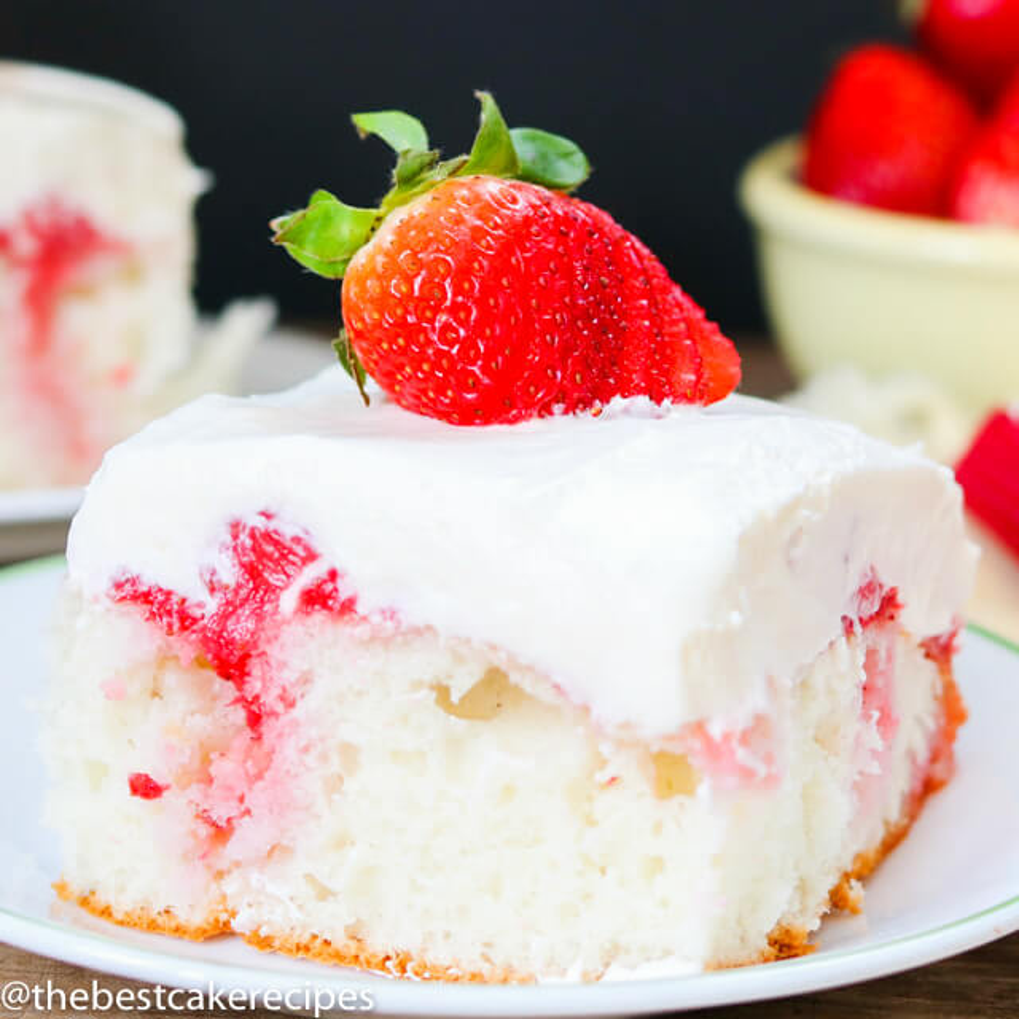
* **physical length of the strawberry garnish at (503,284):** 5 cm
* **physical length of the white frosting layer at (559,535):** 8 cm
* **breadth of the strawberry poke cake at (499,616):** 9 cm
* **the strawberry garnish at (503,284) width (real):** 3 cm
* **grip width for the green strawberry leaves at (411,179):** 3 cm
